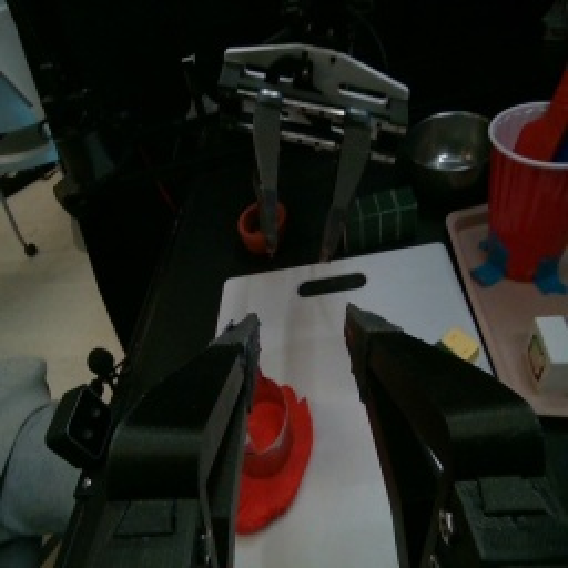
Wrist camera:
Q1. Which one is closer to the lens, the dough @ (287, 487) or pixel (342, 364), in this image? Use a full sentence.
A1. The nearer to the camera, of the dough @ (287, 487) and pixel (342, 364), is the dough @ (287, 487).

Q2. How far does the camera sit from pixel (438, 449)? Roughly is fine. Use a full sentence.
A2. In this image, the depth of pixel (438, 449) is roughly 3 in.

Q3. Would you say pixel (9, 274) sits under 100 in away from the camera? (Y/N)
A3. Y

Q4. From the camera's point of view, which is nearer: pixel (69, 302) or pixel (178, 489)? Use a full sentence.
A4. Comparing pixel (69, 302) and pixel (178, 489), the smaller distance from the camera belongs to pixel (178, 489).

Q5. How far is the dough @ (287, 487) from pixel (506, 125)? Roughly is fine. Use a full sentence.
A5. The estimated distance from pixel (506, 125) to the dough @ (287, 487) is 13 in.

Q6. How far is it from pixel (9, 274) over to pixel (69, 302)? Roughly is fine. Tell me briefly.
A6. Straight-line distance, pixel (9, 274) to pixel (69, 302): 22 in.

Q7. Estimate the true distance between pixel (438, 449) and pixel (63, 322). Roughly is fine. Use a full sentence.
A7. The distance from pixel (438, 449) to pixel (63, 322) is 68 in.

